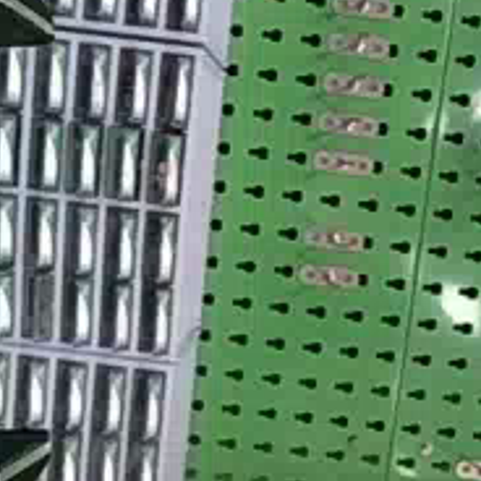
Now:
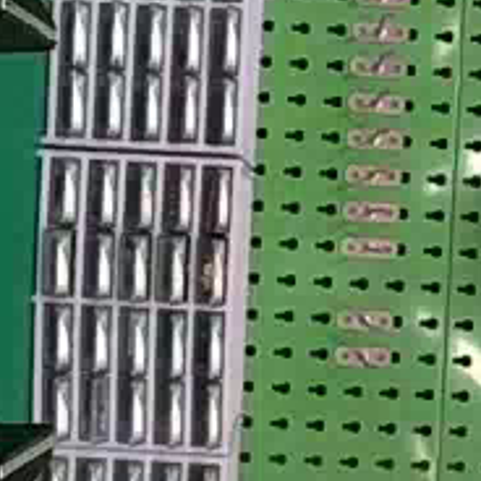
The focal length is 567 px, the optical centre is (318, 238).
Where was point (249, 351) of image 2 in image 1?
[211, 263]
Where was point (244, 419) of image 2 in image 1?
[201, 332]
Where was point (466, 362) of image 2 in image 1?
[436, 289]
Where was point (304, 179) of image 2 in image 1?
[279, 83]
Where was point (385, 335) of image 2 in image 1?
[354, 256]
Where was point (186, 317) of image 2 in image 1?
[137, 217]
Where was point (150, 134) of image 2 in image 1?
[105, 14]
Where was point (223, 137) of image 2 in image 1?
[185, 22]
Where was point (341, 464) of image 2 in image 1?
[299, 383]
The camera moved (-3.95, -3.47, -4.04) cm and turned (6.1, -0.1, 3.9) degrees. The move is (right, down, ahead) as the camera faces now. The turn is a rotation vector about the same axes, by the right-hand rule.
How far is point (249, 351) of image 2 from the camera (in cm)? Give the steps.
In image 1: (211, 263)
Lens distortion: small
Corrected for the turn = (211, 263) rotated by (-6.1, 0.1, -3.9) degrees = (215, 331)
Shift in x = 215 − 249 = -34 px
Pixels from centre = 215 − 318 = -103 px
Depth = (focal length × move right − pixels from centre × move ahead) ÷ shift = (567 × (-3.95) − (-103) × (-4.04)) ÷ (-34) = (-2239.65 − 416.12) ÷ (-34) = -2655.77 ÷ (-34) = 78.1 cm
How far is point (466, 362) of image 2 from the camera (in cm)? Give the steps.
In image 1: (436, 289)
Lens distortion: small
Corrected for the turn = (436, 289) rotated by (-6.1, 0.1, -3.9) degrees = (444, 342)
Shift in x = 444 − 466 = -22 px
Pixels from centre = 444 − 318 = 126 px
Depth = (focal length × move right − pixels from centre × move ahead) ÷ shift = (567 × (-3.95) − 126 × (-4.04)) ÷ (-22) = (-2239.65 − (-509.04)) ÷ (-22) = -1730.61 ÷ (-22) = 78.7 cm
